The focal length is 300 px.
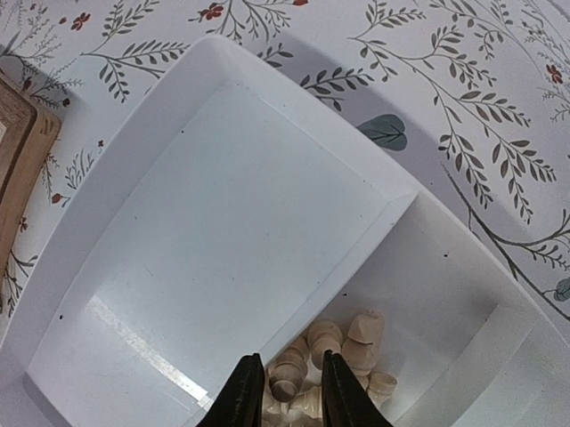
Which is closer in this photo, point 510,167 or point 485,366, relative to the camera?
point 485,366

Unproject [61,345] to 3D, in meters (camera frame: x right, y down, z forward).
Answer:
(-0.137, 0.082, 0.137)

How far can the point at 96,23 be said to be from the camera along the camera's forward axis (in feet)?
0.499

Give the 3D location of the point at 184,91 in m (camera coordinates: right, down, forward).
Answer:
(-0.045, -0.053, 0.121)

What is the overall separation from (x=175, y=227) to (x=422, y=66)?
0.149 meters

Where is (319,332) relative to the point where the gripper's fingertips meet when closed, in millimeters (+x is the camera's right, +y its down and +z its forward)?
(12, -1, 27)

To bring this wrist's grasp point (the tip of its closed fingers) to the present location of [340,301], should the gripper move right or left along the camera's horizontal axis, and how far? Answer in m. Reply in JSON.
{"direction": "right", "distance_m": 0.023}

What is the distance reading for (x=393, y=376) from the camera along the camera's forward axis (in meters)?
0.124

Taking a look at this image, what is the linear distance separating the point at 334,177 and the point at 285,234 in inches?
1.31

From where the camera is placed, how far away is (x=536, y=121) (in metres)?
0.130

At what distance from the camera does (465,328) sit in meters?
0.124

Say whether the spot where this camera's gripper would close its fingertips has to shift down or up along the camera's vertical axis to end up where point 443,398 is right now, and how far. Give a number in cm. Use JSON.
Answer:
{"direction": "down", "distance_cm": 3.6}

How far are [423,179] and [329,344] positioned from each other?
8.5 cm

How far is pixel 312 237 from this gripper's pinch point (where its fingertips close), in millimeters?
57

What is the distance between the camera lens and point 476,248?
0.095 m

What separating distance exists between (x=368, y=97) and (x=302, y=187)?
0.181 feet

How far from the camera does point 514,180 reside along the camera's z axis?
129mm

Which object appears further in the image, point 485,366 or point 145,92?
point 145,92

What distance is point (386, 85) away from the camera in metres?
0.136

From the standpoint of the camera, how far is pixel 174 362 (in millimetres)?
131

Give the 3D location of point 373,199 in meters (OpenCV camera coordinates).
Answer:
(0.039, -0.005, 0.132)

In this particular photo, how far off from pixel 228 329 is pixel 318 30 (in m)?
0.156

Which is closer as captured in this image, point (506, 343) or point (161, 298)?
point (506, 343)

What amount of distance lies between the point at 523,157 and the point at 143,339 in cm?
22.2

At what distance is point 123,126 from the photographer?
10.4 centimetres
